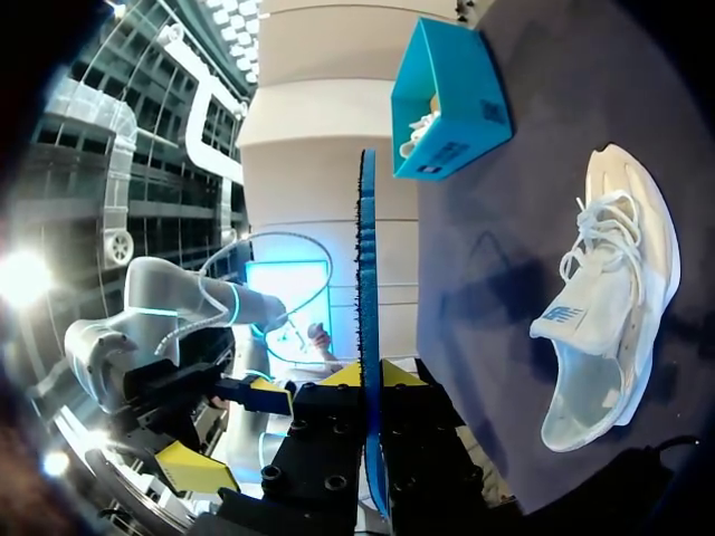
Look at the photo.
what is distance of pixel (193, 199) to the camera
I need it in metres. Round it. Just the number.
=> 4.06
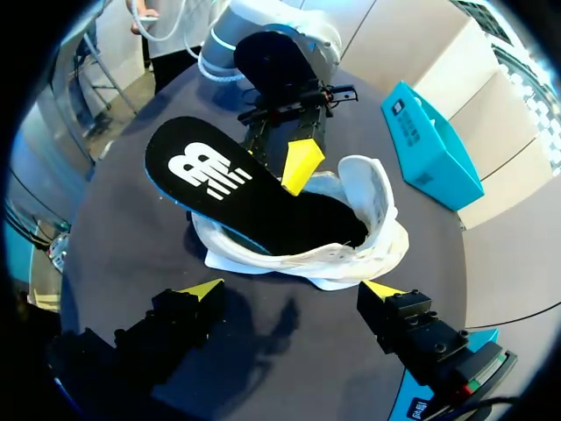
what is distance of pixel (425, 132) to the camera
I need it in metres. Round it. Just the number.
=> 0.33
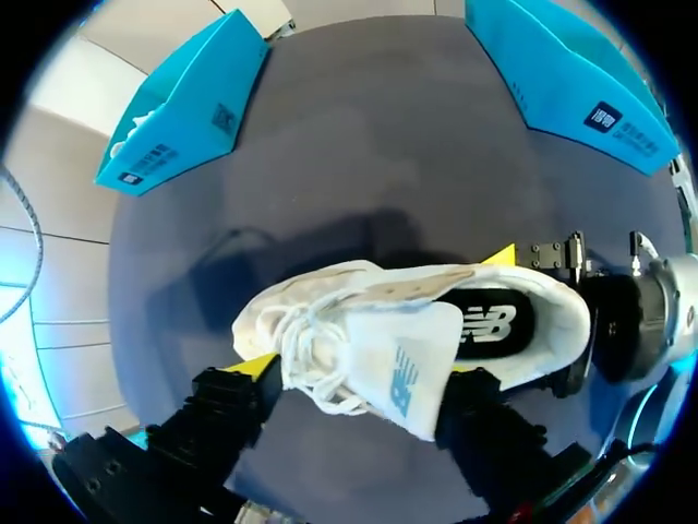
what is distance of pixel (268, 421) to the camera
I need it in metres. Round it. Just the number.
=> 0.24
